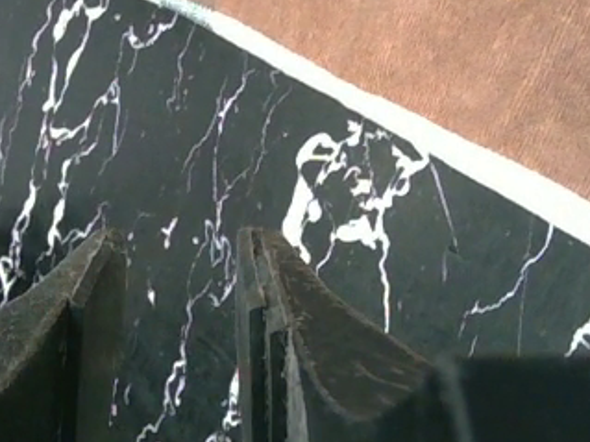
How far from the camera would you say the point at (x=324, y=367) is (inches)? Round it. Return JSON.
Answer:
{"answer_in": 3}
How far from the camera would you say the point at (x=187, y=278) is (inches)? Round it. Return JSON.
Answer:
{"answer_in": 15}
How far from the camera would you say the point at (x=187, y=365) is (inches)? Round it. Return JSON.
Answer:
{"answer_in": 15}
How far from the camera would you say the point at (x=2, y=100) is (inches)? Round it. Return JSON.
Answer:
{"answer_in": 20}
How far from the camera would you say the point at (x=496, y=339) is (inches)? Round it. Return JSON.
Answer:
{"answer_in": 11}
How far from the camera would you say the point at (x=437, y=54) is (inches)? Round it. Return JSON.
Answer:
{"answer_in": 11}
